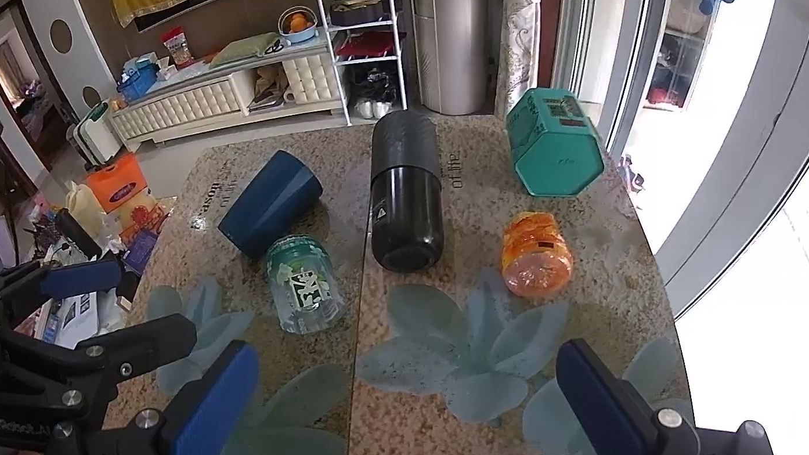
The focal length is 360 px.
Does nudging the black cylindrical bottle at pixel (407, 236) toward the left edge of the picture mean closing in on the orange jar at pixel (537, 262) sideways? No
A robot computes the horizontal offset from the black cylindrical bottle at pixel (407, 236) to the blue cup in image pixels, with x increasing rightward. Is that offset positive or negative? Negative
Suppose the blue cup was accidentally set down in the orange jar's spot. To return it, should it go right or left in this view? Left
